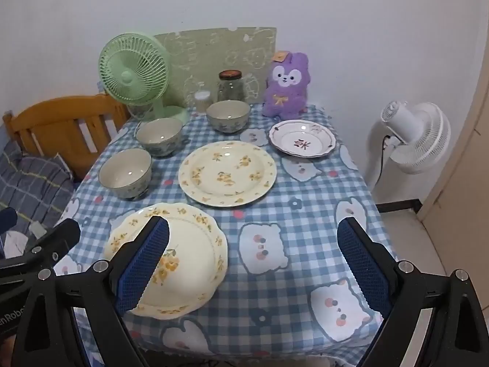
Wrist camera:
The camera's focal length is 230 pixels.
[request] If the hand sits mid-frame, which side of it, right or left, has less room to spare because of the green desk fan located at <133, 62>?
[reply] left
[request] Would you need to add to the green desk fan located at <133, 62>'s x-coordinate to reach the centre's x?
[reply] yes
